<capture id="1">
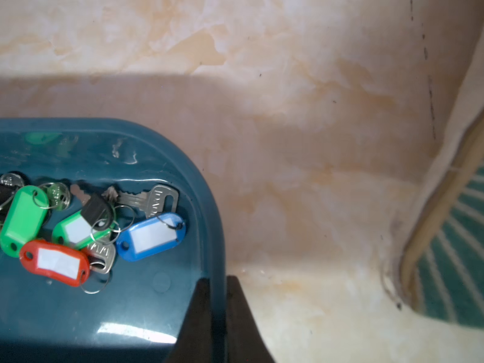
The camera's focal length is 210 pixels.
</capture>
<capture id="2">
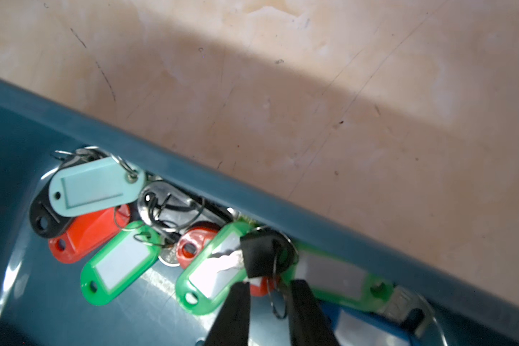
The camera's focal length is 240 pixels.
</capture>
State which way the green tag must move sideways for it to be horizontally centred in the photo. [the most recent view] right
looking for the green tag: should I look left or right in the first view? left
